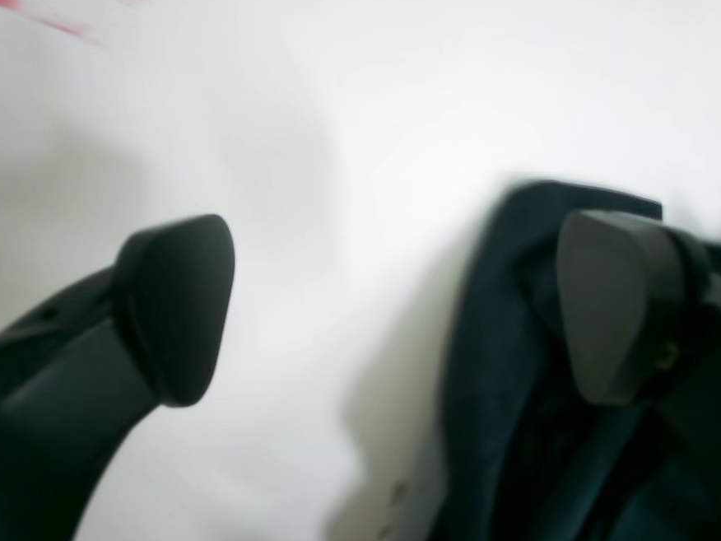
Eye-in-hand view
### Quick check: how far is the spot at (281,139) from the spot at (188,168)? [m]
0.050 m

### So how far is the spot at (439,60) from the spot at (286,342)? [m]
0.196 m

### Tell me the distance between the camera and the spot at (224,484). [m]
0.198 m

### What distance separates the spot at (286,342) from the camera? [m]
0.218 m

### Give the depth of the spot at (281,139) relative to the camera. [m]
0.251 m

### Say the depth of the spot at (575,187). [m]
0.253 m

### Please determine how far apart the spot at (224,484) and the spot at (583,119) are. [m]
0.288 m

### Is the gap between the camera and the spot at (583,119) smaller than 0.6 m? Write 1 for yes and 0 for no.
1

